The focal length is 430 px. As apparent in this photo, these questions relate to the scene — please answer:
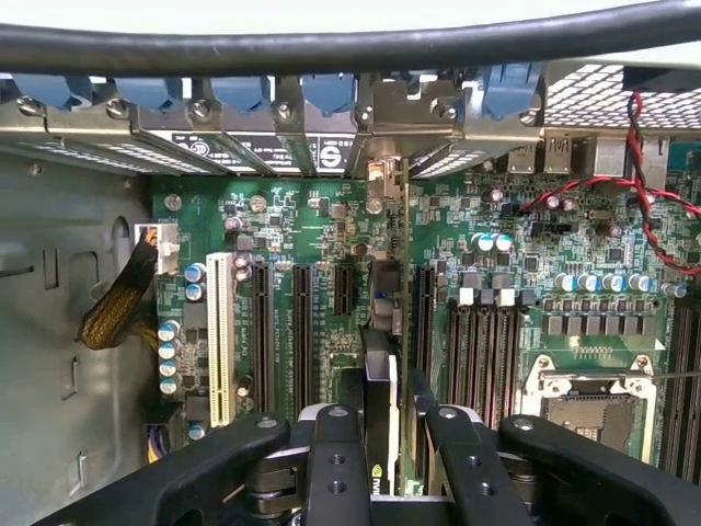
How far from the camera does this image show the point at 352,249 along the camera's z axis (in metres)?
0.22

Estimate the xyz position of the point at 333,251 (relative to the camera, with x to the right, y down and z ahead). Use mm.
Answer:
(-8, -8, 220)

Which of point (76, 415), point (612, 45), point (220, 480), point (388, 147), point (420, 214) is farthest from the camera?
point (420, 214)

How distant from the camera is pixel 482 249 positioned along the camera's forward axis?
21.7 centimetres

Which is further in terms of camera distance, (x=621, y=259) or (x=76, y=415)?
(x=621, y=259)

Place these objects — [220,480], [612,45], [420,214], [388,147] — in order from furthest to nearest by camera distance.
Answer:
[420,214], [388,147], [220,480], [612,45]

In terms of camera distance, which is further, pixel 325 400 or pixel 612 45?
pixel 325 400

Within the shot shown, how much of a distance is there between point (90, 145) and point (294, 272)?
4.31 inches

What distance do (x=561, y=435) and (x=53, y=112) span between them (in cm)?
14.1

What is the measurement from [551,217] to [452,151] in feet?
0.41

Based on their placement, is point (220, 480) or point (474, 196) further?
point (474, 196)

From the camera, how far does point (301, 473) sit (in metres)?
0.10

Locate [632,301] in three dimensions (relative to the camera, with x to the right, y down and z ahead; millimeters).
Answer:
(152, 18, 230)

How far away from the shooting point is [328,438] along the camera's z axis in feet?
0.32

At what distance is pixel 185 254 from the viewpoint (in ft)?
0.71

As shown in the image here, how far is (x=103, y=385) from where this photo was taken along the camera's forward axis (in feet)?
0.60

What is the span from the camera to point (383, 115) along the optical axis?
107mm

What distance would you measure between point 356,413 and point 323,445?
0.81 inches

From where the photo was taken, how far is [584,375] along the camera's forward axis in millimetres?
226

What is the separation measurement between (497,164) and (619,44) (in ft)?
0.48

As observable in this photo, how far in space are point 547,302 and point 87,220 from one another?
22.0 centimetres

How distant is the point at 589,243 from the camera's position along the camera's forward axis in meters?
0.23

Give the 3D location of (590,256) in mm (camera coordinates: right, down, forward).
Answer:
(127, -6, 226)
